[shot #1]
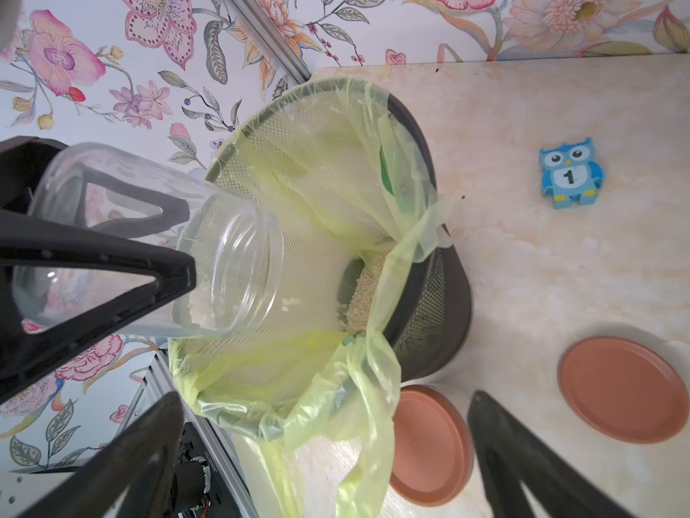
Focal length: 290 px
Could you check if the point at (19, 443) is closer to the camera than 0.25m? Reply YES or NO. NO
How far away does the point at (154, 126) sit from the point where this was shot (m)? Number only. 0.532
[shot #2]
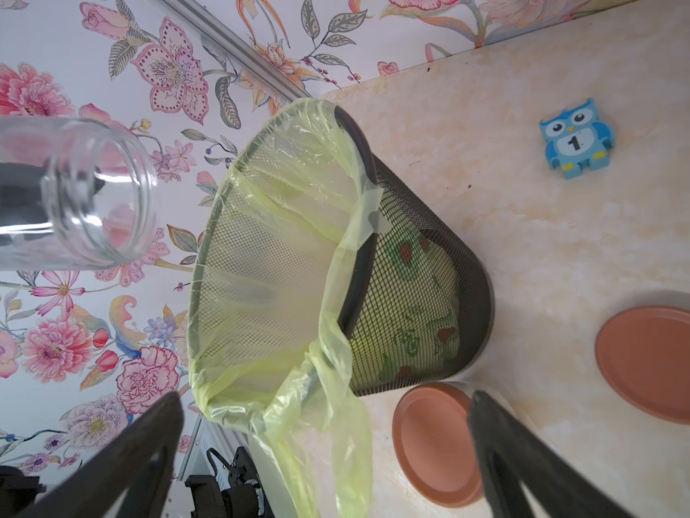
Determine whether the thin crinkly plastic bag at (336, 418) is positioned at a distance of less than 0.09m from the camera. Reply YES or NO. NO
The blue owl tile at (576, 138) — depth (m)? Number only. 0.317
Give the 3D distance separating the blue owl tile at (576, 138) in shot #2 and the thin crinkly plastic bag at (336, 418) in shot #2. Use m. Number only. 0.357
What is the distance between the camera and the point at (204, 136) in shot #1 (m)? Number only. 0.605
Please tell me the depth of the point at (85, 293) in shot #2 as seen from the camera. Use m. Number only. 0.542
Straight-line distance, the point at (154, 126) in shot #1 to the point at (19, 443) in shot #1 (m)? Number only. 0.655
